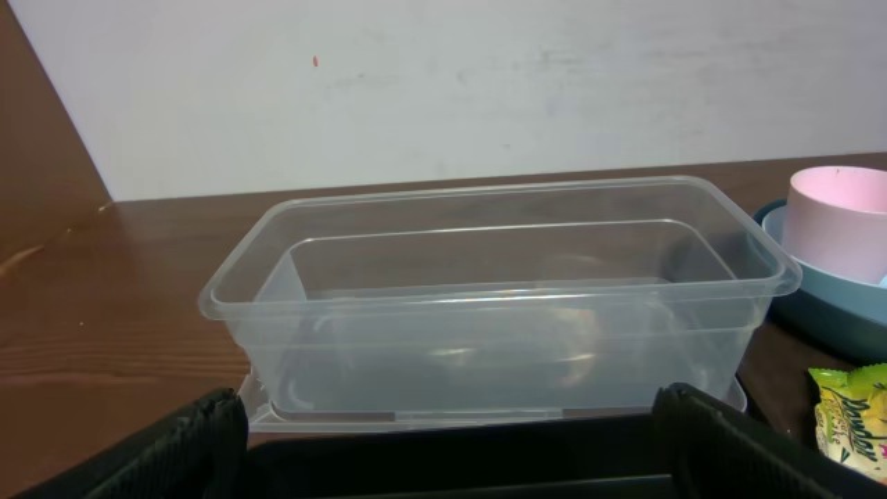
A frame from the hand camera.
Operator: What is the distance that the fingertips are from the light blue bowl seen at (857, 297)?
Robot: 323 millimetres
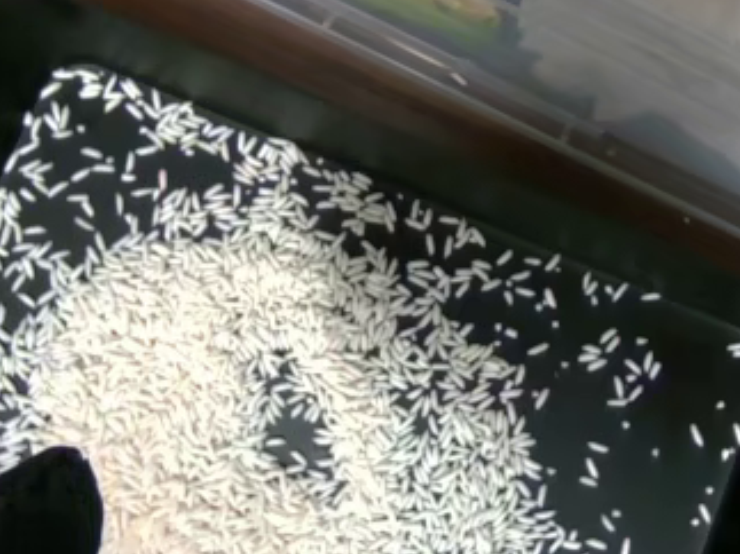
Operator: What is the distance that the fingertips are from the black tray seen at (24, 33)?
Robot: 185 millimetres
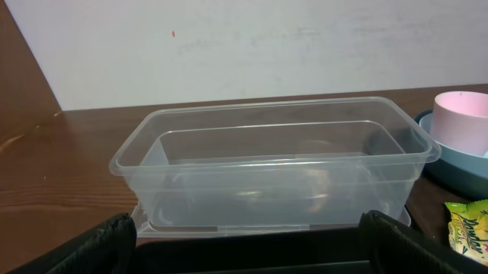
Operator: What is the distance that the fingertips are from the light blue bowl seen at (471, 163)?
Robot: 324 millimetres
